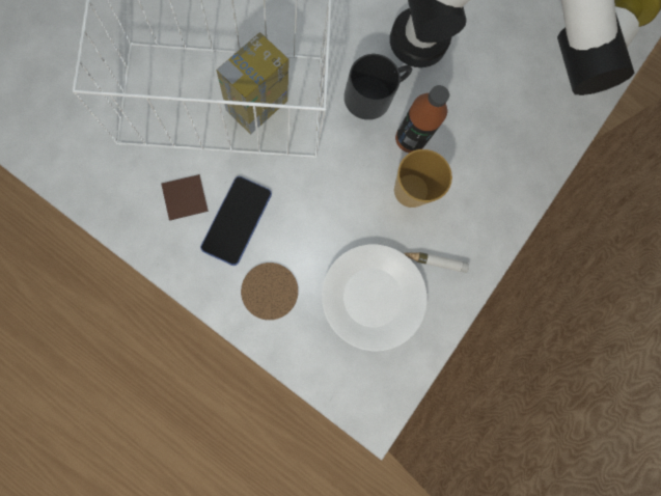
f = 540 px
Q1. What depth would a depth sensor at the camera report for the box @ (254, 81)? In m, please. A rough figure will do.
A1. 0.81 m.

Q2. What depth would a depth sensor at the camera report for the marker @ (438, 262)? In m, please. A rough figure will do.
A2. 0.93 m.

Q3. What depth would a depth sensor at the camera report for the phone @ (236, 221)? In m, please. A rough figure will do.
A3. 0.92 m.

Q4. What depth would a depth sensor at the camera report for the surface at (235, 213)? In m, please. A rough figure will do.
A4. 0.93 m.

